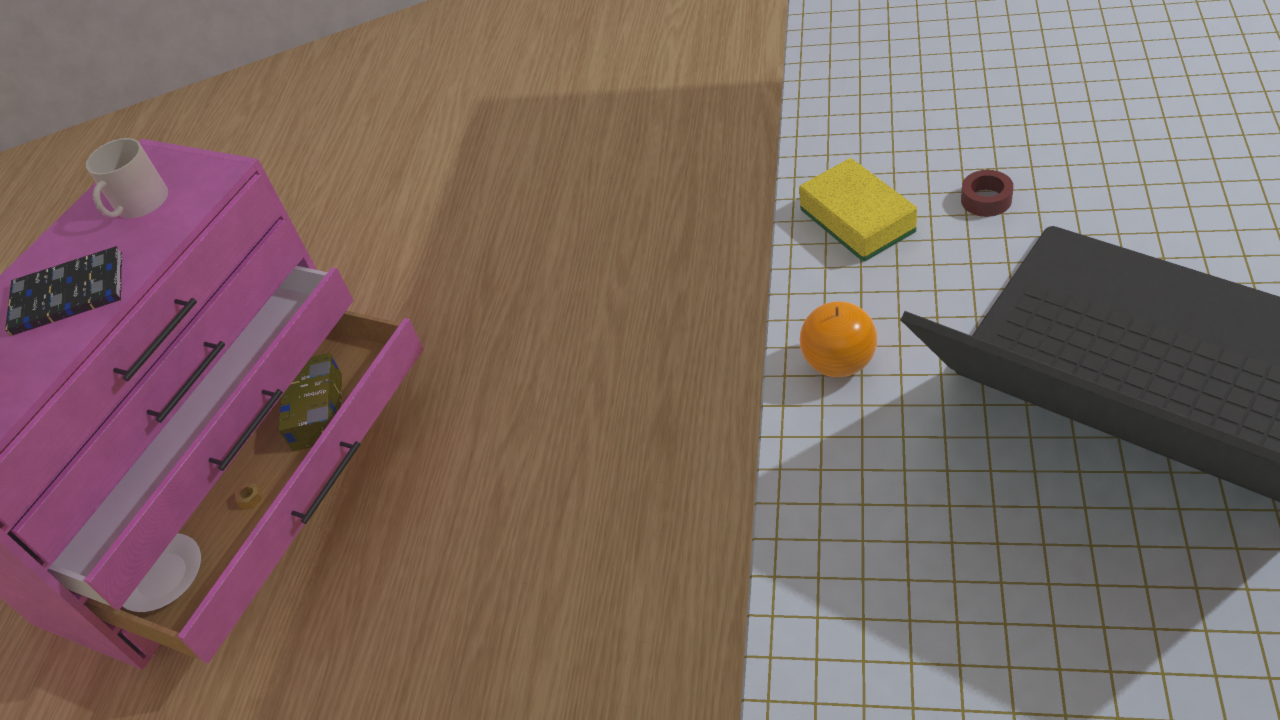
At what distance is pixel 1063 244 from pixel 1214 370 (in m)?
0.189

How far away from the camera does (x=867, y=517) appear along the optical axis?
918 mm

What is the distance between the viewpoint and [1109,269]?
3.393ft

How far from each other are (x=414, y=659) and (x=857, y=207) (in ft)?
3.694

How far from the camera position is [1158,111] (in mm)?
1182

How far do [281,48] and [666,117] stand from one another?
121.0 centimetres

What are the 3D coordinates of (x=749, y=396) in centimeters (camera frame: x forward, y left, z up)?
(207.3, -20.3, -6.8)

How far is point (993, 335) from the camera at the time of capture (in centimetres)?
100.5

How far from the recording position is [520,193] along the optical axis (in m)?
2.569

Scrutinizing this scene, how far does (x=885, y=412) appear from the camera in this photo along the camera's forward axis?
0.984 metres

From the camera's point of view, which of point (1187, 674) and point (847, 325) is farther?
point (847, 325)

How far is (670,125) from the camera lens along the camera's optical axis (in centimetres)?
264.4

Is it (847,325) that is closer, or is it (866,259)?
(847,325)

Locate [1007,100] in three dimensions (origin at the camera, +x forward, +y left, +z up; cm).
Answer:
(123.3, -40.5, 28.6)

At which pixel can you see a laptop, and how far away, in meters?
(1136, 351), 0.968 meters

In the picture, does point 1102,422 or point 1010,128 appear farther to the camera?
point 1010,128

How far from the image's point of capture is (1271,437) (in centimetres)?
89.2

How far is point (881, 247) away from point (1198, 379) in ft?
1.027
